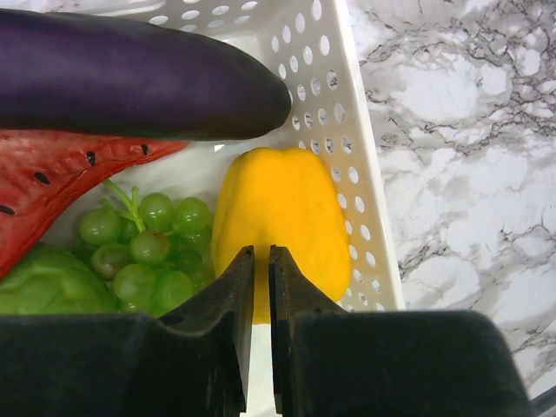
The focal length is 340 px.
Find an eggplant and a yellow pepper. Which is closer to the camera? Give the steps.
Eggplant: at (88, 74), depth ≈ 11.5 cm
Yellow pepper: at (276, 200), depth ≈ 15.9 cm
Comparison: 11.5 < 15.9
Closer to the camera: eggplant
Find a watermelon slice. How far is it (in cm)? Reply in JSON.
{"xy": [49, 168], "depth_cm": 14.3}
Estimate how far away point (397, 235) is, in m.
0.266
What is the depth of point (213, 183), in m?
0.206
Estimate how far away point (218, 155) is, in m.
0.203
